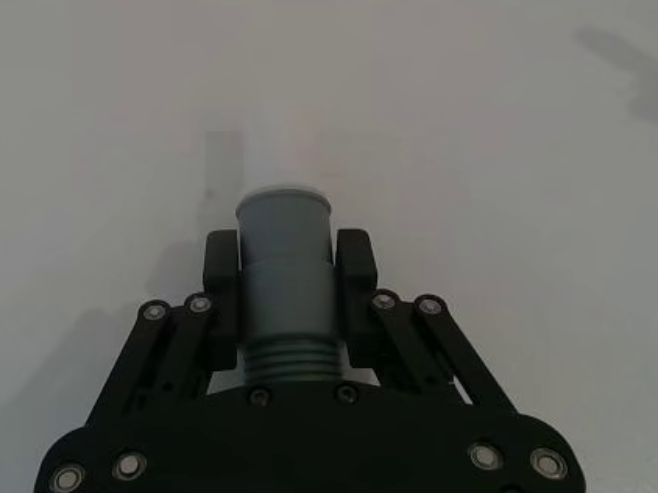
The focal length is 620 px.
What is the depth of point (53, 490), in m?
0.10
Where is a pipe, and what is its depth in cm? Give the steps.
Location: (284, 244)
Opposite edges: (244, 288), (334, 281)
Span in the image = √((334 - 244)² + (288 - 281)²) = 90 px
Actual span ≈ 2.3 cm
Distance from the camera = focal length · actual span / span in the image = 620 · 2.3 / 90 = 15.8 cm
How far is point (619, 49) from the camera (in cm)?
23.3
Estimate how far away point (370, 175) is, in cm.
19.2
